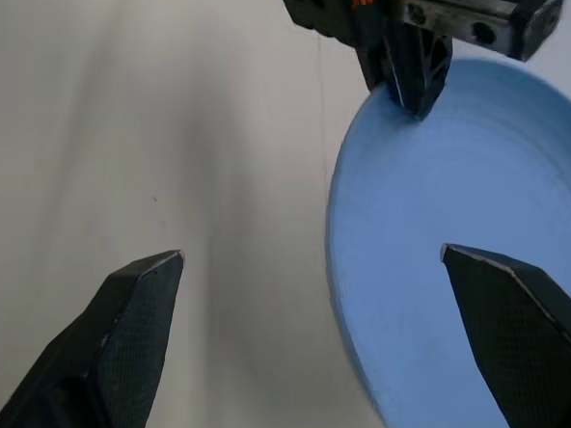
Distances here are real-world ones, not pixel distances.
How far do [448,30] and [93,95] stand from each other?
18.7cm

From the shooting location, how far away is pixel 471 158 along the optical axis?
0.19 m

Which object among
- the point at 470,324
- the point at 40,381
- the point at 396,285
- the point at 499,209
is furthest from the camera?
the point at 499,209

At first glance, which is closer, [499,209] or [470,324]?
[470,324]

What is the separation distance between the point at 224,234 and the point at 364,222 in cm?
12.6

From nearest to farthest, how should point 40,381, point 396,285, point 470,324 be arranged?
point 40,381 → point 470,324 → point 396,285

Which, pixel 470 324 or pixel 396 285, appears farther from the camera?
pixel 396 285

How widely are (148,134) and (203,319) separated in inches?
4.62

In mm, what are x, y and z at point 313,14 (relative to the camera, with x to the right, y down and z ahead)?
(9, -65, 125)

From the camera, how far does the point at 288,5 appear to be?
0.13 meters

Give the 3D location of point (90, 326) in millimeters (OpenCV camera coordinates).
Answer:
(-33, 19, 64)

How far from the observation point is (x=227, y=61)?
298 mm

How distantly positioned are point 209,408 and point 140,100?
18.7cm

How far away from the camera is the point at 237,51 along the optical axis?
0.31 meters

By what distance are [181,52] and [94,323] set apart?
0.25m

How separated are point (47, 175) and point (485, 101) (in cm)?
22.0

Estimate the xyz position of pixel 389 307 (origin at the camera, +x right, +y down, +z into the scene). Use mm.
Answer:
(39, 35, 143)

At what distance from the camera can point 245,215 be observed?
0.886ft

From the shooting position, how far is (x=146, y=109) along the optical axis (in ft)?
0.78

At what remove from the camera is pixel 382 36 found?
13.1cm

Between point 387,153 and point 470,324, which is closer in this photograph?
point 470,324

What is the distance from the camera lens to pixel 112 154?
0.21 metres

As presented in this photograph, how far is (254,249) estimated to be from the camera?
0.871ft
